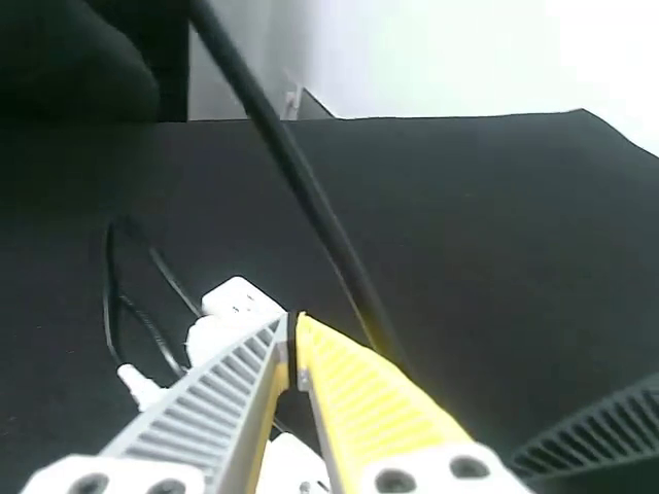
1. Which is the more distant of the pale wall near x=463, y=53 and the point at x=212, y=427?
The pale wall near x=463, y=53
2. If I'm looking through this camera, how far away is the point at x=526, y=132 in inches?
23.3 inches
3. Of the point at x=601, y=141 and the point at x=248, y=342, which sits deeper in the scene?
The point at x=601, y=141
4. Depth estimate for the point at x=39, y=175, please. Report lengths in inches.
14.0 inches
